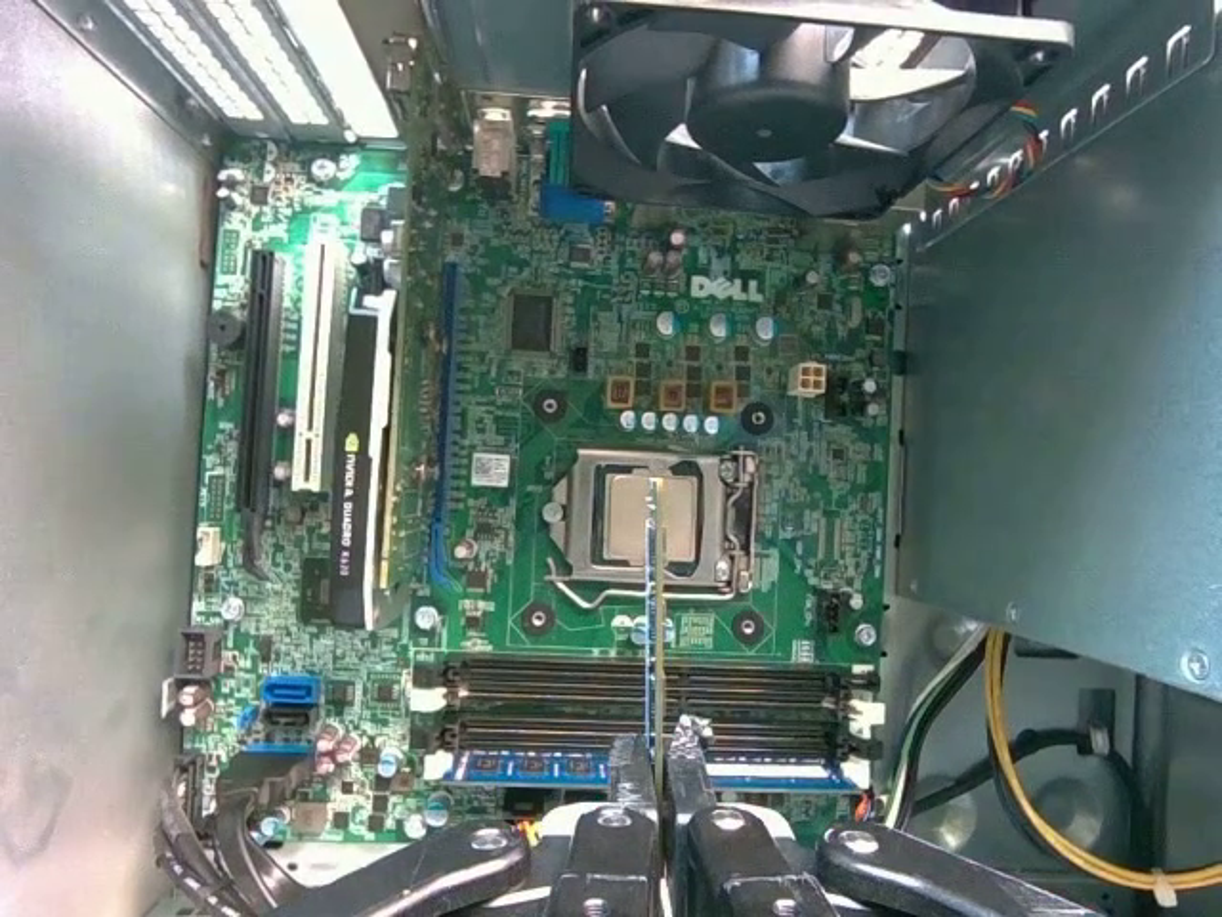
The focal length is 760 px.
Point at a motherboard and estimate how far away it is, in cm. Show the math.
Pixel: (472, 354)
Endpoints: (200, 457), (887, 483)
Size in pixels = √((887 - 200)² + (483 - 457)²) = 687 px
Physical size ≈ 24.4 cm
Depth = focal length · physical size / size in pixels = 760 · 24.4 / 687 = 27.0 cm
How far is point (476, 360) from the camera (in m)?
0.269
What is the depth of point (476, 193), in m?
0.270
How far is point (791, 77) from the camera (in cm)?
16.0
